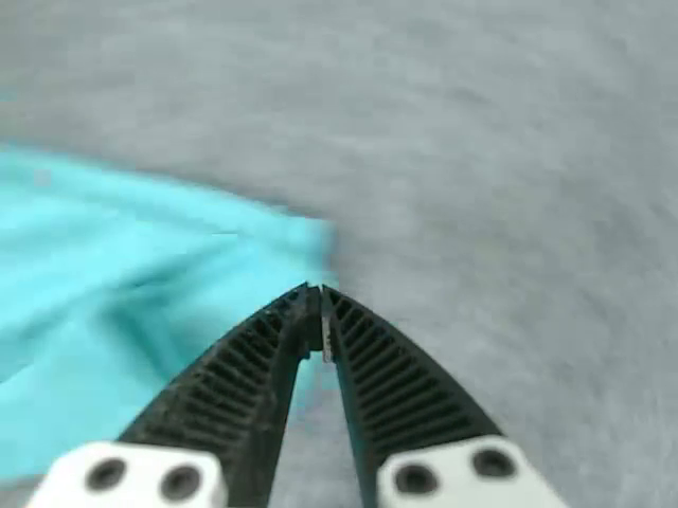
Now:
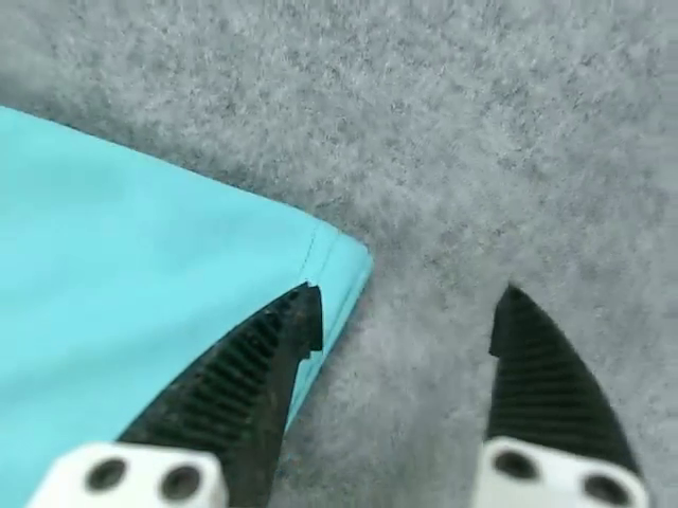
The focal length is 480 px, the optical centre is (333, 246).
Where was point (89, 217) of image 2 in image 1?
[69, 224]
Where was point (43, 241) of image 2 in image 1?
[36, 255]
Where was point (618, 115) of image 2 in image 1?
[525, 18]
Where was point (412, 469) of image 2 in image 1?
hidden
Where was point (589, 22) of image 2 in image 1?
out of view
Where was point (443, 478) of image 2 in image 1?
hidden
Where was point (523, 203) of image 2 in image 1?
[460, 121]
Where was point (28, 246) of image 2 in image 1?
[24, 262]
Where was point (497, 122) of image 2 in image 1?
[412, 53]
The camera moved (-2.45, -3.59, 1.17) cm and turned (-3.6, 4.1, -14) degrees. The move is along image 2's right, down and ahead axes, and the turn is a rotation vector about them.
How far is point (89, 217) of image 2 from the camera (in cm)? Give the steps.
In image 1: (69, 224)
Lens distortion: small
Without the rotation = (69, 224) rotated by (3.6, -4.1, 14) degrees = (38, 121)
Shift in y = 121 - 217 = -96 px
Pixels from centre = 121 - 246 = -125 px
Depth = (focal length × move down - pixels from centre × move ahead) / shift = (480 × (-3.59) - (-125) × 1.17) / (-96) = (-1723.2 - (-146.25)) / (-96) = -1576.95 / (-96) = 16.4 cm
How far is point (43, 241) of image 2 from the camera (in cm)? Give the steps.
In image 1: (36, 255)
Lens distortion: small
Without the rotation = (36, 255) rotated by (3.6, -4.1, 14) degrees = (-4, 144)
Shift in y = 144 - 241 = -97 px
Pixels from centre = 144 - 246 = -102 px
Depth = (focal length × move down - pixels from centre × move ahead) / shift = (480 × (-3.59) - (-102) × 1.17) / (-97) = (-1723.2 - (-119.34)) / (-97) = -1603.86 / (-97) = 16.5 cm
